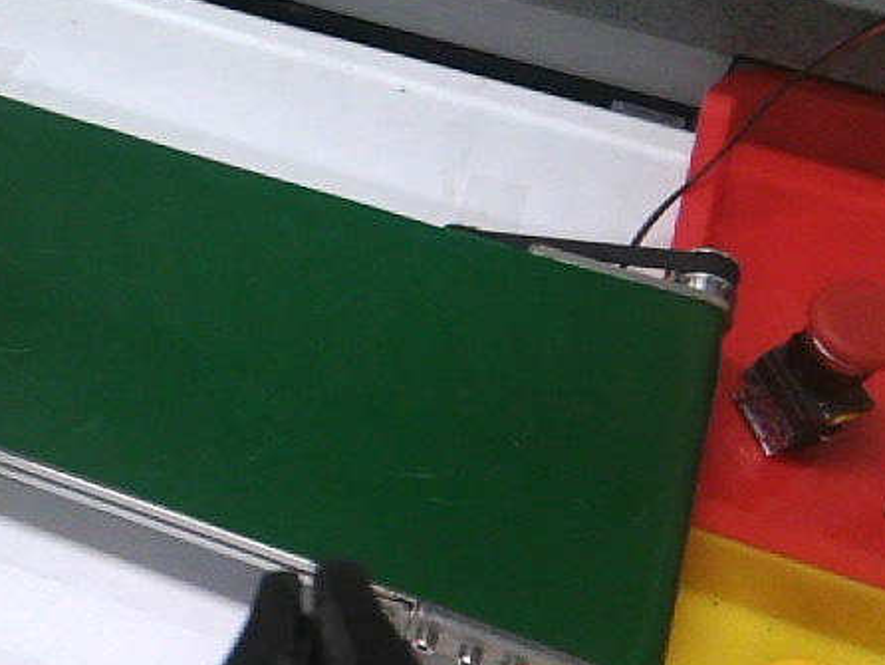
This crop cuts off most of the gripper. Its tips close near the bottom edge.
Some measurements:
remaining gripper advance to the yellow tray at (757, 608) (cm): 22
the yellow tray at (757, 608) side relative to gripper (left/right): right
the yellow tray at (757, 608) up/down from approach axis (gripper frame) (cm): down 14
